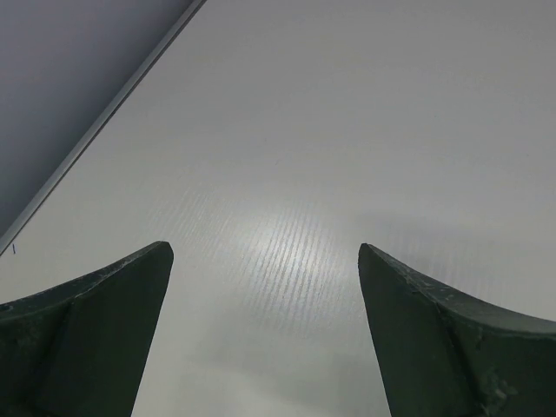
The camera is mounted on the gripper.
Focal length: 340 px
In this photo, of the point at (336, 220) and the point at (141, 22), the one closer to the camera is the point at (336, 220).
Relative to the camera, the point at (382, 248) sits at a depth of 0.237 m.
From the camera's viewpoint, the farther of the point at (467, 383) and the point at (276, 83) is the point at (276, 83).
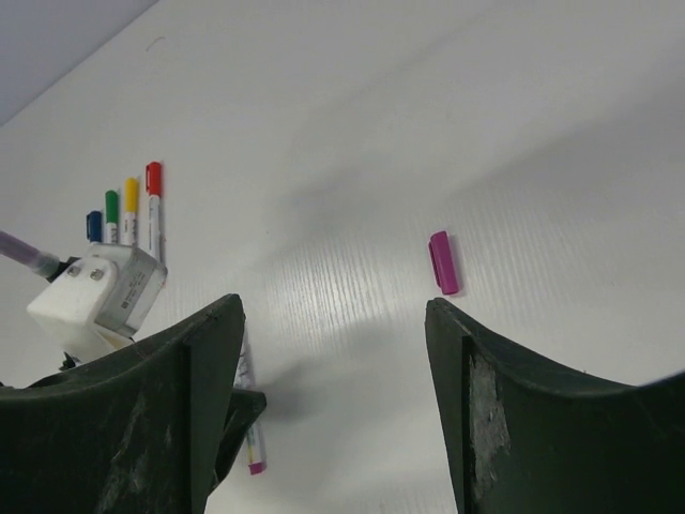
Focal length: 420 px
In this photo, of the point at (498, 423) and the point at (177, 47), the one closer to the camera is the point at (498, 423).
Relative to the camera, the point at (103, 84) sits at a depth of 0.562 m.
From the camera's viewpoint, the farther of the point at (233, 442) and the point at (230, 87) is the point at (230, 87).
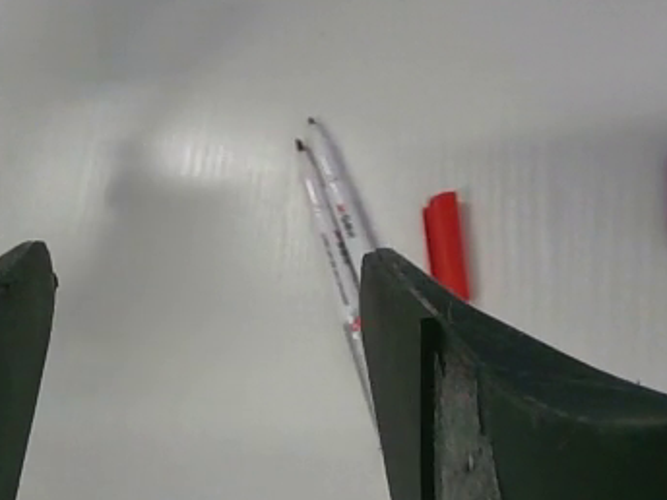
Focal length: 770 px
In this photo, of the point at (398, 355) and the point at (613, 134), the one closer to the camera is the point at (398, 355).
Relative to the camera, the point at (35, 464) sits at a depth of 0.326 m.
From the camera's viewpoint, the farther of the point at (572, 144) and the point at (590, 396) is the point at (572, 144).
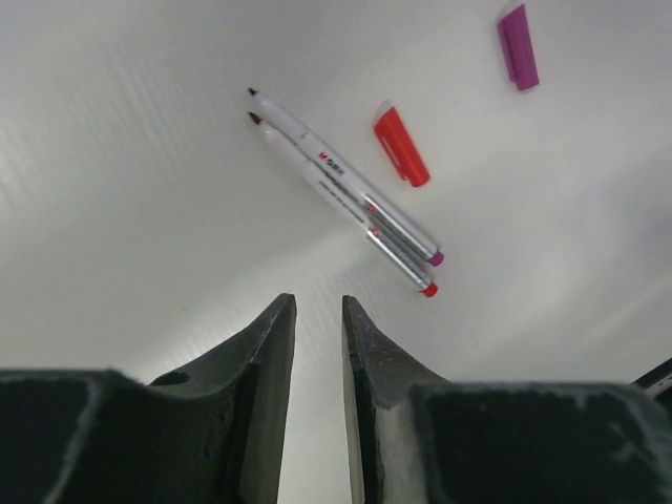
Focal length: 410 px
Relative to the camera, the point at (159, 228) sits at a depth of 0.193 m.
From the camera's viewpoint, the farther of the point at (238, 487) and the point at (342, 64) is the point at (342, 64).
